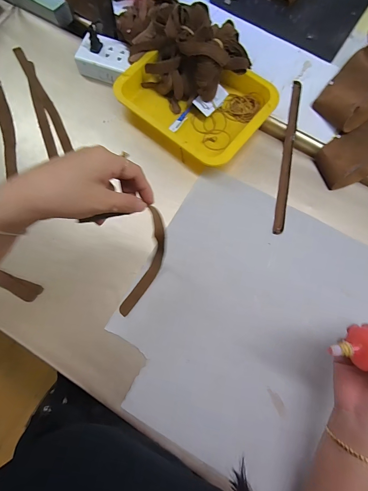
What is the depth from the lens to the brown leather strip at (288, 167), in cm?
49.7
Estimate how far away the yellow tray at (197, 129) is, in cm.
49.8
